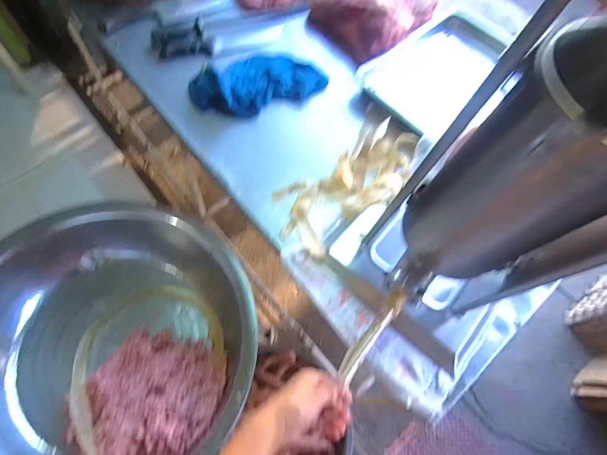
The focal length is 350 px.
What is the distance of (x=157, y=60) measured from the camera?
0.824 m

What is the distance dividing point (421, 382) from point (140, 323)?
62.2 cm

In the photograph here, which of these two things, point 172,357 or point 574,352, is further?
point 574,352

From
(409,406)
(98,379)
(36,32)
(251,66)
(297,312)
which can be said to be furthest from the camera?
(36,32)

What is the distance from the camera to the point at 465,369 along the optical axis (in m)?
0.610

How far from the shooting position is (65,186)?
1346 mm

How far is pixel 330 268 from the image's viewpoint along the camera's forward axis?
0.650 m

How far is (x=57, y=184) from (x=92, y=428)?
42.62 inches

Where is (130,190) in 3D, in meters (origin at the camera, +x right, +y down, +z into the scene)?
(-0.745, -0.160, 1.439)

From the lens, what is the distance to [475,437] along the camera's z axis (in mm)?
1237

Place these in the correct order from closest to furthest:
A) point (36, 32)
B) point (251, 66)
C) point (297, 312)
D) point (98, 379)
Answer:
point (98, 379) < point (251, 66) < point (297, 312) < point (36, 32)

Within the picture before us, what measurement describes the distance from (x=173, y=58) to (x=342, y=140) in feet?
1.533

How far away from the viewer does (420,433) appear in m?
1.217

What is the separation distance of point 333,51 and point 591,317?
1.319 m

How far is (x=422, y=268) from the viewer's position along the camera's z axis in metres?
0.558

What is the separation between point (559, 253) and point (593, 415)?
1196 millimetres

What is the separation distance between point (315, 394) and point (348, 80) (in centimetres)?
71.8

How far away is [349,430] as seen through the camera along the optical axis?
1046 mm

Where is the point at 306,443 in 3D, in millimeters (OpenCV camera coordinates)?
(5, 628, 1023)

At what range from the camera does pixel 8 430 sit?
0.616 metres

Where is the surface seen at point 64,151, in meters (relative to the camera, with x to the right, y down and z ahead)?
(-0.982, -0.313, 1.345)

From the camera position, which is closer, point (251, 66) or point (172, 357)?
point (172, 357)

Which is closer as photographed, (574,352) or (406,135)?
(406,135)
